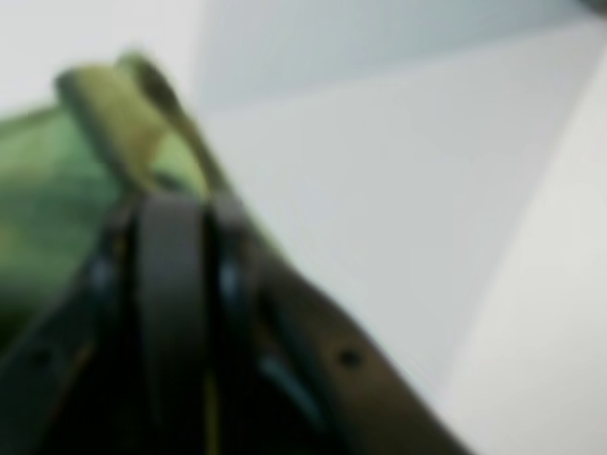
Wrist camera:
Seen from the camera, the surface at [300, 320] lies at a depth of 9.0 cm.
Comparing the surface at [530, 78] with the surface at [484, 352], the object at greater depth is the surface at [530, 78].
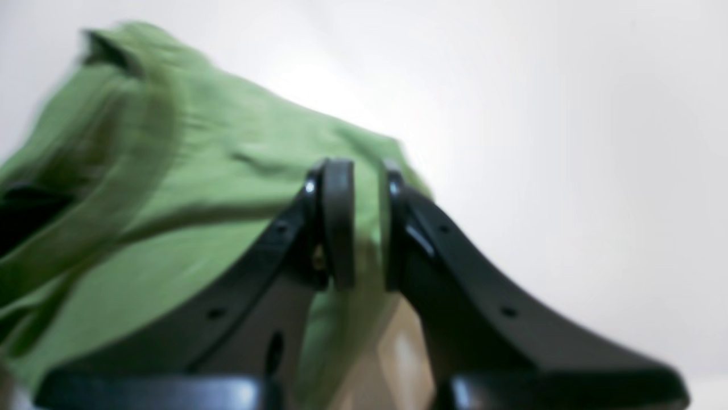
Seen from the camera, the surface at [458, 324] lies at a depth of 6.6 cm.
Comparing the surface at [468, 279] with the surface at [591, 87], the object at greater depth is the surface at [591, 87].
